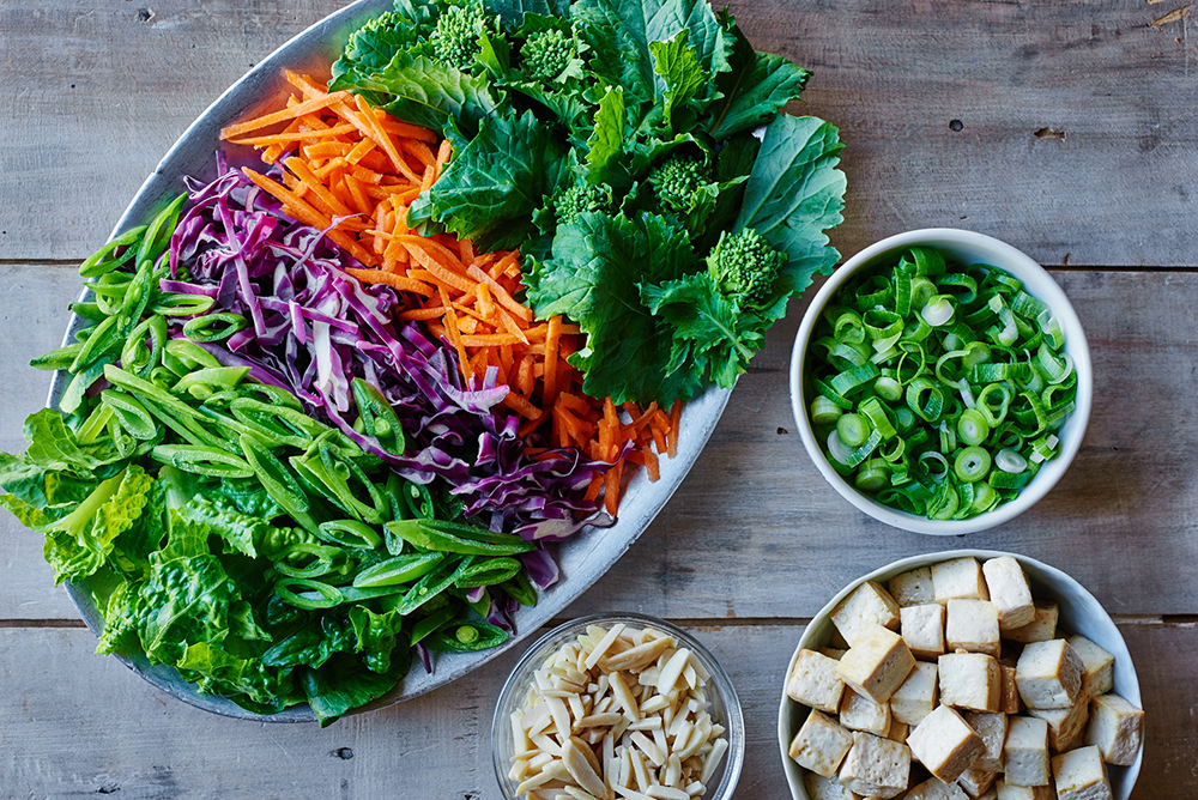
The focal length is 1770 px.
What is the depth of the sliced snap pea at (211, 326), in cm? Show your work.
Opposite edges: (184, 334), (245, 318)
True size ≈ 2.5 cm
Size in pixels = √((245 - 184)² + (334 - 318)²) = 63 px
Depth = focal length × true size / size in pixels = 1770 × 2.5 / 63 = 70.2 cm
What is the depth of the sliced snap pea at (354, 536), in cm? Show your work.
Opposite edges: (318, 526), (382, 540)
True size ≈ 2.5 cm
Size in pixels = √((382 - 318)² + (540 - 526)²) = 66 px
Depth = focal length × true size / size in pixels = 1770 × 2.5 / 66 = 67.0 cm
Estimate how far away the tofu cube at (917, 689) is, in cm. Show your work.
Opposite edges: (936, 664), (897, 719)
True size ≈ 2.6 cm
Size in pixels = √((936 - 897)² + (719 - 664)²) = 67 px
Depth = focal length × true size / size in pixels = 1770 × 2.6 / 67 = 68.7 cm
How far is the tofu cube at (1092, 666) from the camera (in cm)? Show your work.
Opposite edges: (1078, 634), (1098, 695)
True size ≈ 2.5 cm
Size in pixels = √((1098 - 1078)² + (695 - 634)²) = 64 px
Depth = focal length × true size / size in pixels = 1770 × 2.5 / 64 = 69.1 cm
